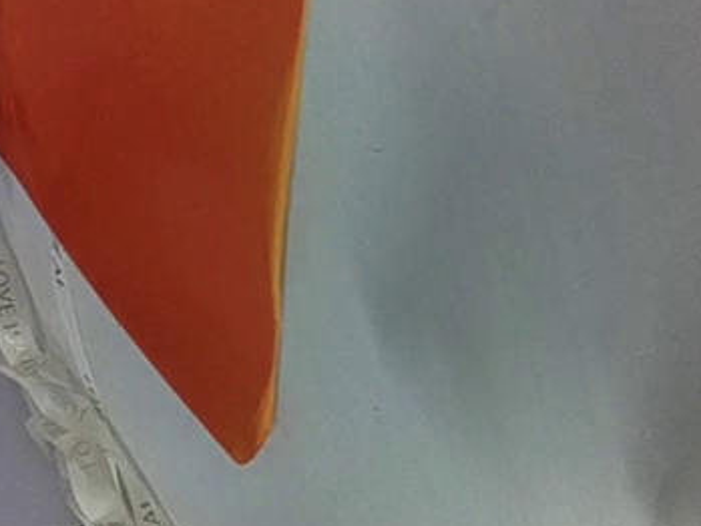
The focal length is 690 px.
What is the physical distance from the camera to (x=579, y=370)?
101 mm

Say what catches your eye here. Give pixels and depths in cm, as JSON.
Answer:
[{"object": "ribbon", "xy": [53, 390], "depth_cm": 35.7}]

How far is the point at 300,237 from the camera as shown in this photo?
14.4 cm

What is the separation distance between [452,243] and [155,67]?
0.333ft

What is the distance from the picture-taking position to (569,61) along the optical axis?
0.277 feet

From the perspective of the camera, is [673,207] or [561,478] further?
[561,478]

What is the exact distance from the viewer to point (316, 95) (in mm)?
125

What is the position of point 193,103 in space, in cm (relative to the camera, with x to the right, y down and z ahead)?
(-3.8, -3.8, 16.1)

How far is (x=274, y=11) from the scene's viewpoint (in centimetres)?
12.7

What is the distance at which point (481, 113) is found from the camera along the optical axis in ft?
0.323

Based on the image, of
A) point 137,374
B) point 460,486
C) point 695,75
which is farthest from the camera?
point 137,374

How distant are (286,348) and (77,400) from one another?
232mm

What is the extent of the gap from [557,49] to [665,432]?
57 millimetres

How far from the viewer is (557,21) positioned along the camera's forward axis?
0.084 metres

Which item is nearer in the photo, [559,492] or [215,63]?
[559,492]

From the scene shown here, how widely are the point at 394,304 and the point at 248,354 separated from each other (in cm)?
6.5

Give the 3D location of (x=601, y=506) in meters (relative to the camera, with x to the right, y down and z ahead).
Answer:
(0.041, 0.041, 0.106)

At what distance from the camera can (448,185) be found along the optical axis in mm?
108
